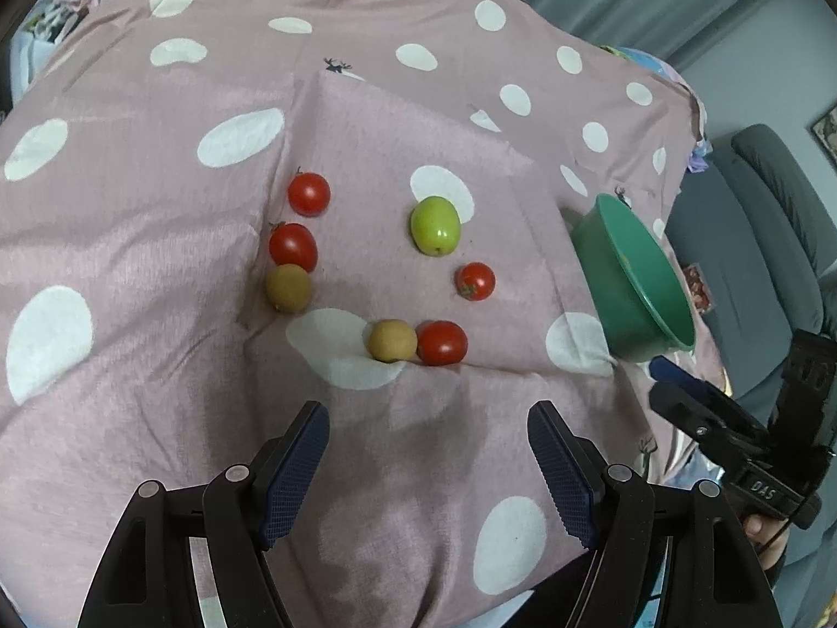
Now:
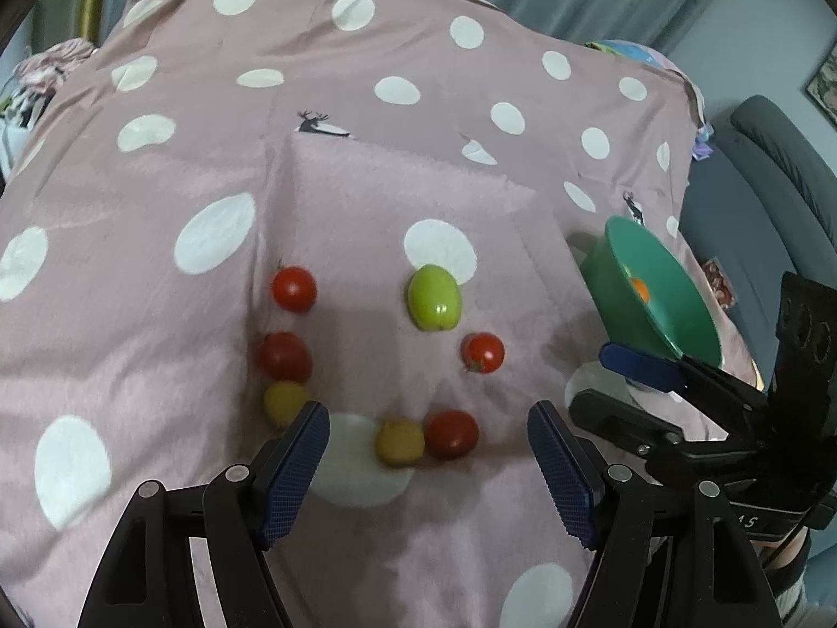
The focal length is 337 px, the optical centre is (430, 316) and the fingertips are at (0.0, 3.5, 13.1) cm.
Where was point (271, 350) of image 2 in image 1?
[281, 237]
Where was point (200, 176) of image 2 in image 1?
[228, 93]
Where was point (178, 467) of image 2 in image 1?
[168, 334]
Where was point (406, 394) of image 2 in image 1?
[401, 303]
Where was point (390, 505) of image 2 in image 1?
[379, 393]
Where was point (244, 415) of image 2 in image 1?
[246, 290]
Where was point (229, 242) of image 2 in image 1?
[254, 145]
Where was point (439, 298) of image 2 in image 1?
[441, 223]
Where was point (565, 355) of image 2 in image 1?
[550, 302]
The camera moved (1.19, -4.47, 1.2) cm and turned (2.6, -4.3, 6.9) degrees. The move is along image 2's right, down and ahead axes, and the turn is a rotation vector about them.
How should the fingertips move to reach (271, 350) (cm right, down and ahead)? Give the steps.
In image 1: (281, 237)
Lens distortion: too large to triangulate
Depth by eye ~ 16.3 cm
Right of the camera ~ -8.4 cm
Down from the camera ~ 1.8 cm
From the fingertips = (right, down, depth) - fingertips = (-8.4, 1.8, 16.3) - (0.0, 3.5, 13.1) = (-8.4, -1.7, 3.2) cm
Between the fingers? no
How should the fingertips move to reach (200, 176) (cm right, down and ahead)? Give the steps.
In image 1: (228, 93)
Lens distortion: too large to triangulate
Depth by eye ~ 21.1 cm
Right of the camera ~ -18.9 cm
Down from the camera ~ -11.5 cm
From the fingertips = (right, down, depth) - fingertips = (-18.9, -11.5, 21.1) - (0.0, 3.5, 13.1) = (-18.9, -15.0, 8.0) cm
Between the fingers? no
